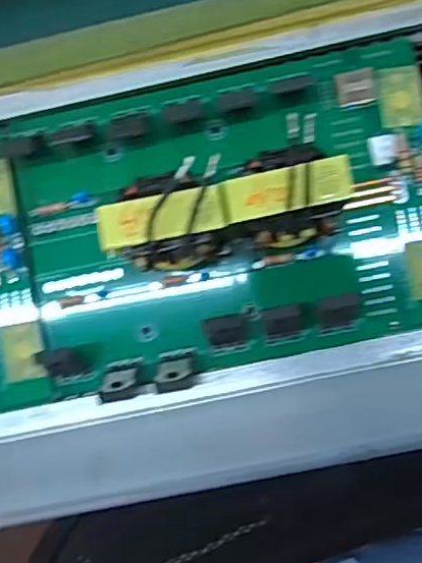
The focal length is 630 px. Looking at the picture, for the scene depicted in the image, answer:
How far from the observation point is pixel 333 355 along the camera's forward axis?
262mm

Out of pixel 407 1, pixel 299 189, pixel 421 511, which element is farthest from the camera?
pixel 421 511

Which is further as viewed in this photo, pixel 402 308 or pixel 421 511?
pixel 421 511

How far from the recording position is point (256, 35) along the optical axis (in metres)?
0.264

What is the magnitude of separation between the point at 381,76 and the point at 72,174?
0.140 meters

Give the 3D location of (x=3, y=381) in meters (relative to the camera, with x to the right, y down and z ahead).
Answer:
(-0.091, 0.044, 0.281)

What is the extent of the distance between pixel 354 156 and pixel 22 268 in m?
0.153

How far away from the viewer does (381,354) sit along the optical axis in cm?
25.9

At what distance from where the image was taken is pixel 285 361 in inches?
10.36

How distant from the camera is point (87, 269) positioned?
0.278 metres

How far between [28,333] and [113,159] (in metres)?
0.085

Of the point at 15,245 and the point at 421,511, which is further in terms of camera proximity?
the point at 421,511

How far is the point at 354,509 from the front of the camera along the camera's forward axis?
34.7 centimetres

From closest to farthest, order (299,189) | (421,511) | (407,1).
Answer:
1. (299,189)
2. (407,1)
3. (421,511)

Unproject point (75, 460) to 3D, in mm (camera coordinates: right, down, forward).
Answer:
(-56, 75, 263)

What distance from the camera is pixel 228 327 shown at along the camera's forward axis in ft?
0.815

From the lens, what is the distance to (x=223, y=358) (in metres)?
0.269

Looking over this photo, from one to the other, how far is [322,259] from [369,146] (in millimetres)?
52

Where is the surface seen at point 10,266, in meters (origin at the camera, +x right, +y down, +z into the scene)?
(-0.088, -0.007, 0.281)

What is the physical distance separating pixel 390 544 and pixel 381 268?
0.597ft

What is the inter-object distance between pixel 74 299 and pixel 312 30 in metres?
0.153

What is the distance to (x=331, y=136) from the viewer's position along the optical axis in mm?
268

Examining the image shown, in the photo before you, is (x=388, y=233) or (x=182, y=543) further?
(x=182, y=543)
